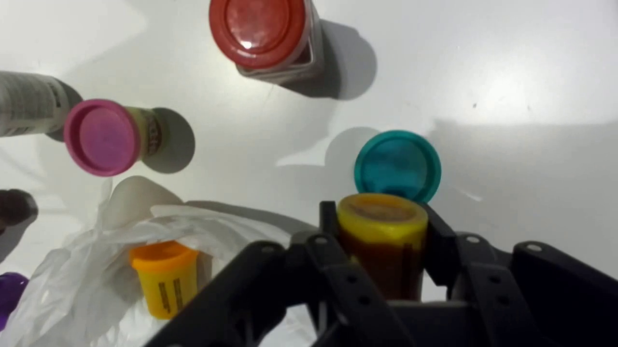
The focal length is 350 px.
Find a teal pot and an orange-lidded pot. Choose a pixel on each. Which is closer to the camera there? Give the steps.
Teal pot: at (398, 161), depth ≈ 21.2 cm
Orange-lidded pot: at (166, 291), depth ≈ 26.4 cm
Comparison: 21.2 < 26.4
Closer: teal pot
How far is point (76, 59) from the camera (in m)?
0.280
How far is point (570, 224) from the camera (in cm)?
25.6
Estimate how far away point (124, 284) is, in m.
0.304
